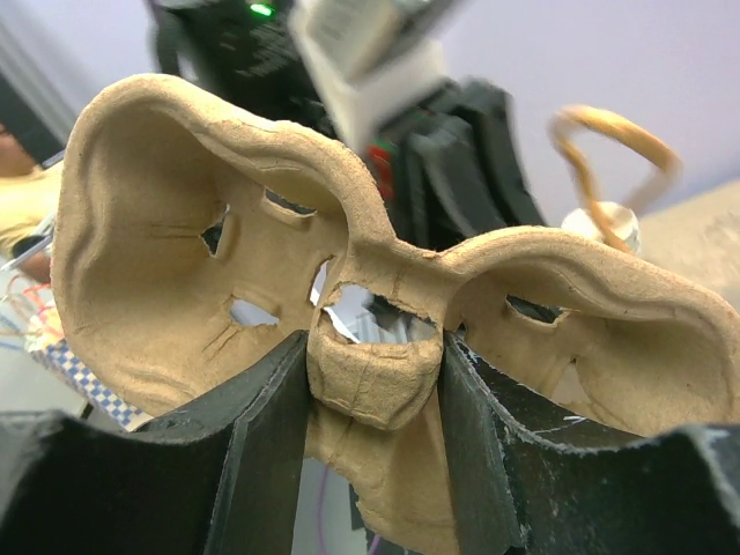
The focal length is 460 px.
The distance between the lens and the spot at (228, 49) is 184 mm.
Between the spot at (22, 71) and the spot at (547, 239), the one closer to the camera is the spot at (547, 239).
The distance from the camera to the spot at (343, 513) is 601 mm.
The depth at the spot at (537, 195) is 789 mm.
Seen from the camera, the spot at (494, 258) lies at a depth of 116 mm.
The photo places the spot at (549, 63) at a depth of 666 mm.
